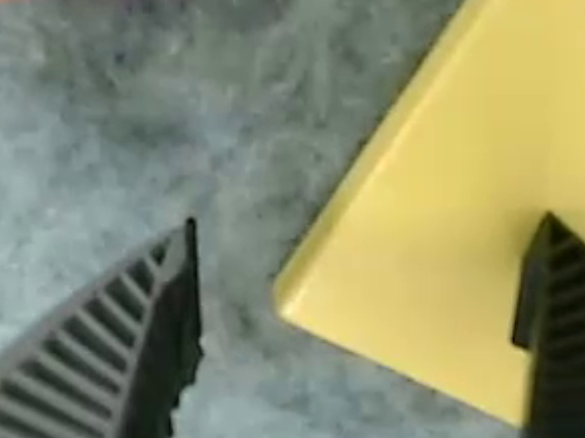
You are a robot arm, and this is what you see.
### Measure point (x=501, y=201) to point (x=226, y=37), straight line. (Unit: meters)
0.039 m

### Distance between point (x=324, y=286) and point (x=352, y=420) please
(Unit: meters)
0.035 m

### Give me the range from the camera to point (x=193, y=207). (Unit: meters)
0.121 m

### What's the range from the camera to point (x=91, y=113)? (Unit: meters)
0.112 m

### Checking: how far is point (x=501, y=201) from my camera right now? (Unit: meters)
0.111 m

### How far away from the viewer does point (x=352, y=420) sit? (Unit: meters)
0.143 m

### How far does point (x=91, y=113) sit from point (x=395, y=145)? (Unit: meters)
0.037 m

